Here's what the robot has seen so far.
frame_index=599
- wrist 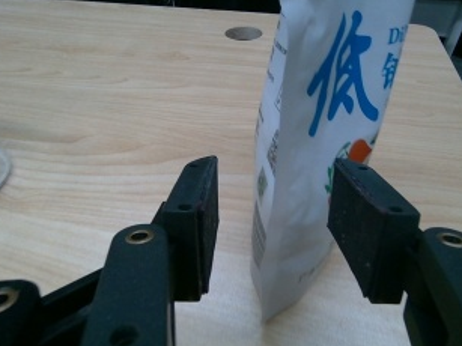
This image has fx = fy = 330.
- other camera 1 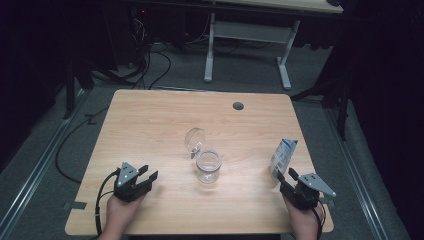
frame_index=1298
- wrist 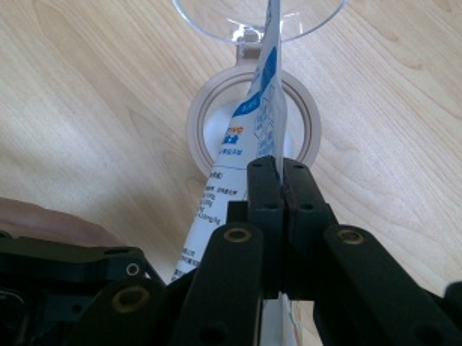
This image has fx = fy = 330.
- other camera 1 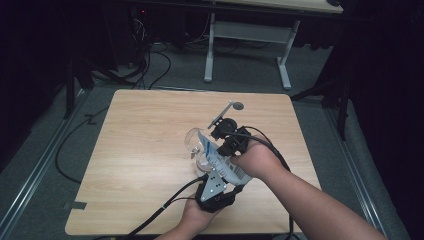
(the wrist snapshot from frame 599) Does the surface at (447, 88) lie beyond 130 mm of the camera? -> Yes
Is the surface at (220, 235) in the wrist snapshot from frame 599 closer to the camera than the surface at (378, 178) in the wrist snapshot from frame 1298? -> Yes
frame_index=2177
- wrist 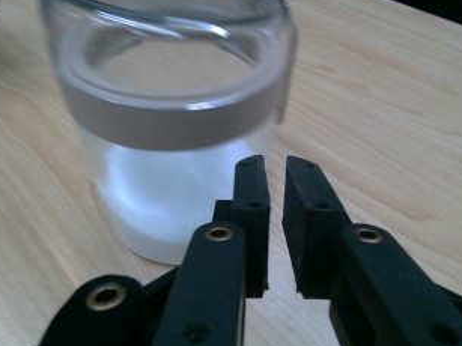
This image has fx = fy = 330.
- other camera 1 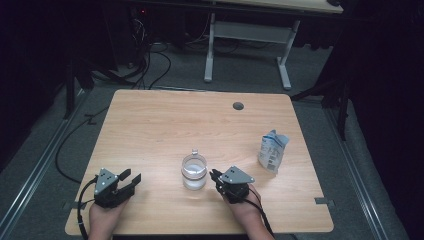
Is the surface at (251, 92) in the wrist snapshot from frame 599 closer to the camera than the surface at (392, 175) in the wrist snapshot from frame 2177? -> No
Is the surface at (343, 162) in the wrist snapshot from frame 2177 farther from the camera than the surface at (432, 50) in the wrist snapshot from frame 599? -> No
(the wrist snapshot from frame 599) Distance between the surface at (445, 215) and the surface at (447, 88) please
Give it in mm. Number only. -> 178
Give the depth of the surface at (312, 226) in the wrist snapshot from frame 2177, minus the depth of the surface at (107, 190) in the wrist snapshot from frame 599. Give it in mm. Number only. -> -154
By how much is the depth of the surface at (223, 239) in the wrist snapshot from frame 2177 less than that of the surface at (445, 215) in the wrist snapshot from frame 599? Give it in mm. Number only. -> 130
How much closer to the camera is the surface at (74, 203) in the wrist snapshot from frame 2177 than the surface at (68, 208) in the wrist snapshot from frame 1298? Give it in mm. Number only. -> 105
